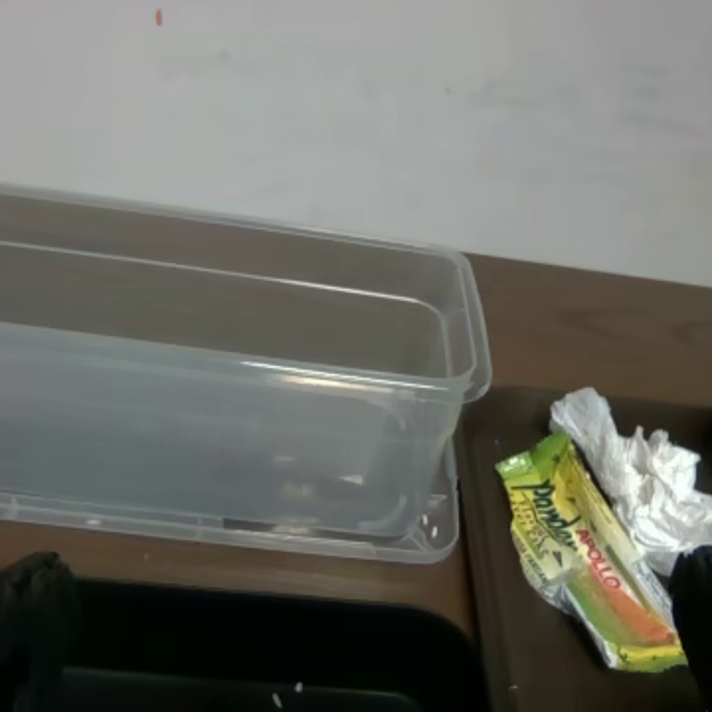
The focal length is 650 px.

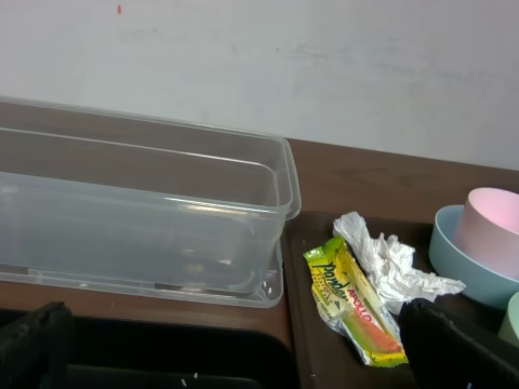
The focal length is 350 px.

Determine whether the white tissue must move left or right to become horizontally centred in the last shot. left
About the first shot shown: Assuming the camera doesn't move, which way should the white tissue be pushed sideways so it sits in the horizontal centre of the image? left
